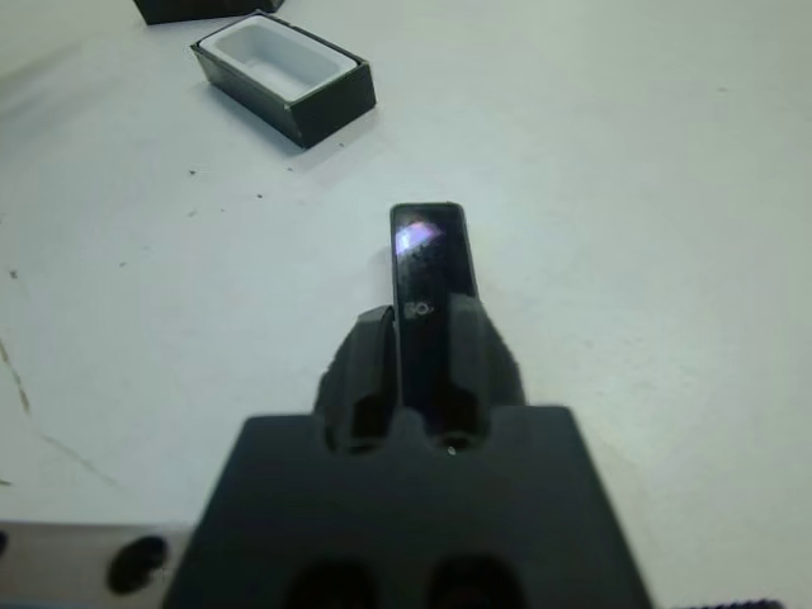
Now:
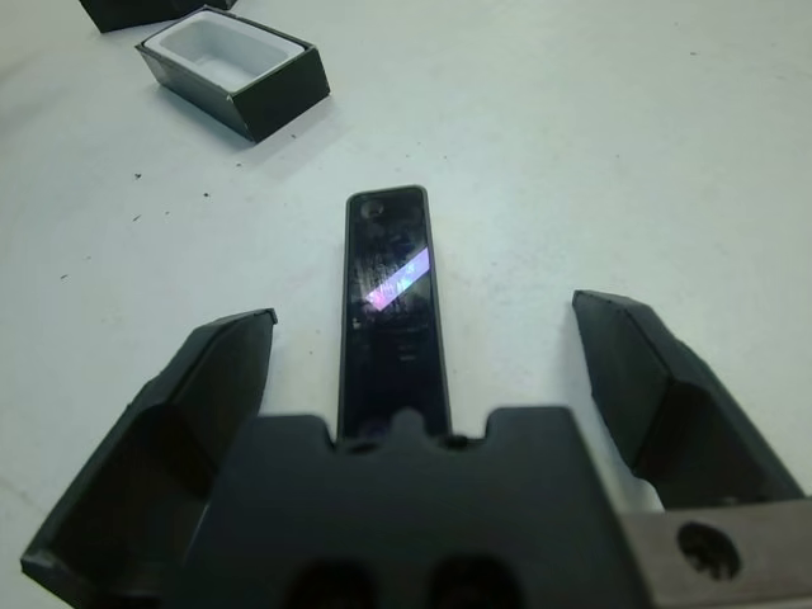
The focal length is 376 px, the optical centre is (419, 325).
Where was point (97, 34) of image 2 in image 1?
[142, 26]
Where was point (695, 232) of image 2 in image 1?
[715, 263]
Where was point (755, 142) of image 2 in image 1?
[775, 181]
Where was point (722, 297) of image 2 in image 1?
[736, 325]
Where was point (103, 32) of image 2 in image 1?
[149, 24]
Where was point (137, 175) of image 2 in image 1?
[191, 172]
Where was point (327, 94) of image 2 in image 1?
[374, 106]
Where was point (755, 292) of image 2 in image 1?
[766, 322]
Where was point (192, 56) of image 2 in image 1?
[242, 58]
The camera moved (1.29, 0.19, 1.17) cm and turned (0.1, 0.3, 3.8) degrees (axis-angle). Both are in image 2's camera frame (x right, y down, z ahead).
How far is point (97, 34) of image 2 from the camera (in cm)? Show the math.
Match in image 1: (142, 26)
Lens distortion: too large to triangulate
Estimated depth ~ 27.9 cm
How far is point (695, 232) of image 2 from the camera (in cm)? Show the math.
Match in image 1: (715, 263)
Lens distortion: small
With the camera's turn undone = (715, 263) rotated by (-0.1, -0.3, -3.8) degrees = (707, 245)
Shift in y = 245 - 232 = 13 px
Pixels from centre = 245 - 325 = -80 px
Depth = (focal length * move down - pixels from centre * move ahead) / shift = (376 * 0.19 - (-80) * 1.17) / 13 = (71.44 - (-93.6)) / 13 = 165.04 / 13 = 12.7 cm
